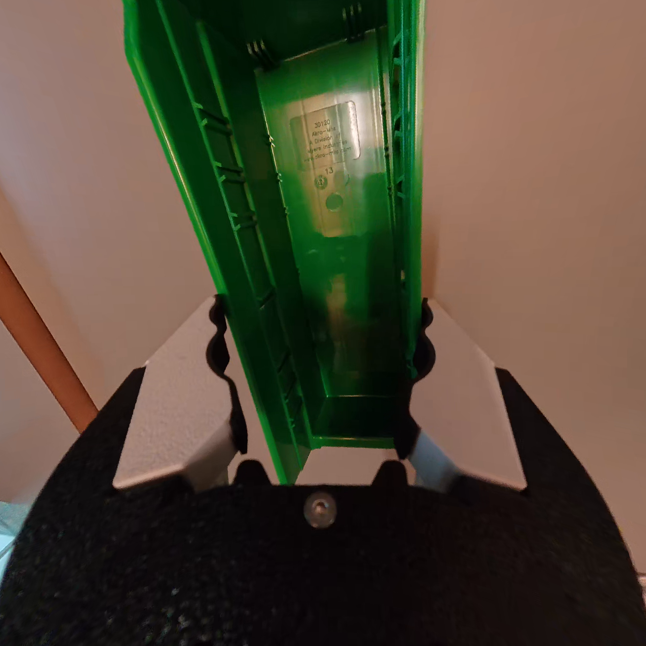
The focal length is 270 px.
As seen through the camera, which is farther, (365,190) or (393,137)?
(365,190)

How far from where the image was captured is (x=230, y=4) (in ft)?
0.395

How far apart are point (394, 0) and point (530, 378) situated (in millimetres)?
256

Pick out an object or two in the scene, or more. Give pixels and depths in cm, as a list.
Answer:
- brown strip (42, 332): 31.4 cm
- pale table (524, 209): 17.9 cm
- long green bin (332, 244): 18.9 cm

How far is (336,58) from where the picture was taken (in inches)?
5.68

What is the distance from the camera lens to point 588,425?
0.235m

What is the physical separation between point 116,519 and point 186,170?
0.120 meters

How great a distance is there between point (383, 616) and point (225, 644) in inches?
0.86

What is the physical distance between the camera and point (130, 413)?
72mm

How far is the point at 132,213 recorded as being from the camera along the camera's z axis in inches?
9.17

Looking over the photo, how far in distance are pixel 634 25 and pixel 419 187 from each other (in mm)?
160

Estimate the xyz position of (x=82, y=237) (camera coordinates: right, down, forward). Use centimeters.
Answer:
(-22.5, -8.0, 25.3)

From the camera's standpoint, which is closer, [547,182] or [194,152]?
[194,152]

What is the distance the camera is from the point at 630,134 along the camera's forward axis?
6.06 inches

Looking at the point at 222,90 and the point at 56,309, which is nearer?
the point at 222,90

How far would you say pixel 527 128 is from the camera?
161 mm

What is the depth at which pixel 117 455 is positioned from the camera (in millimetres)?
62

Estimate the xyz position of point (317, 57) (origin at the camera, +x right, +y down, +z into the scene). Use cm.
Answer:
(-0.3, -14.3, 14.7)
